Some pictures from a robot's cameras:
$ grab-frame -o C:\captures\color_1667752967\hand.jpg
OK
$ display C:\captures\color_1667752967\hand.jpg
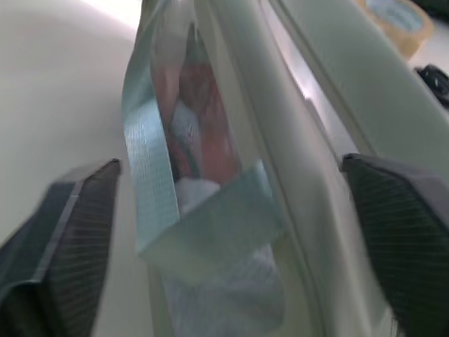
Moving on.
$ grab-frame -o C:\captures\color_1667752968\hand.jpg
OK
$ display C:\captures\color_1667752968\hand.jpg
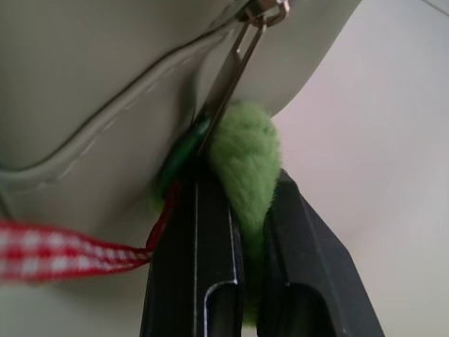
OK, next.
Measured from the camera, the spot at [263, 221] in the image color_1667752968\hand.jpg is 3 in away.
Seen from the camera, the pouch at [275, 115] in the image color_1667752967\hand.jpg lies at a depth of 4 in.
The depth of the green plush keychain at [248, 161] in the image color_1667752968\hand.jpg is 3 in.
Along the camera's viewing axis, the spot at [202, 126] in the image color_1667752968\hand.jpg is 3 in out.
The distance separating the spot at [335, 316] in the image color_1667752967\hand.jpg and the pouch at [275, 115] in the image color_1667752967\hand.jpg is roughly 2 in.
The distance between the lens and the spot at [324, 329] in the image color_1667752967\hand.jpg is 3 in.
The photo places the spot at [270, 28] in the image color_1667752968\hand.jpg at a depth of 3 in.
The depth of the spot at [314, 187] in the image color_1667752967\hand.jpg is 4 in.
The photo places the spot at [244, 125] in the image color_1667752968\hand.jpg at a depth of 3 in.
